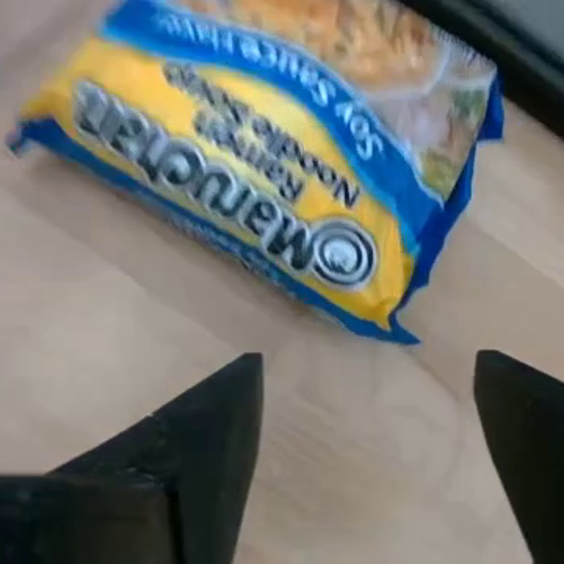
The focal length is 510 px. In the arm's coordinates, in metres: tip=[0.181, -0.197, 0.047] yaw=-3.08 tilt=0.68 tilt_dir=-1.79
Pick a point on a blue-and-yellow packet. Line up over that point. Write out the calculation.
Blue-and-yellow packet: pixel (270, 173)
Going straight down, the gripper lands at: (311, 393)
Offset right in the picture: about -0.019 m
Offset up in the picture: about 0.059 m
Picture right, in the arm's axes = (cos(yaw), sin(yaw)) = (cos(-3.08), sin(-3.08)) = (-0.998, -0.062)
Picture up, in the arm's axes = (-sin(yaw), cos(yaw)) = (0.062, -0.998)
Move = offset right * picture right + offset up * picture up = -0.019 * (-0.998, -0.062) + 0.059 * (0.062, -0.998) = (0.023, -0.058) m
Target = tip + move = (0.181, -0.197) + (0.023, -0.058) = (0.204, -0.255) m
Distance to move = sqrt(0.023^2 + (-0.058)^2) = 0.062 m
Lined up already (within 0.02 m)? 0.062 >= 0.02, so no
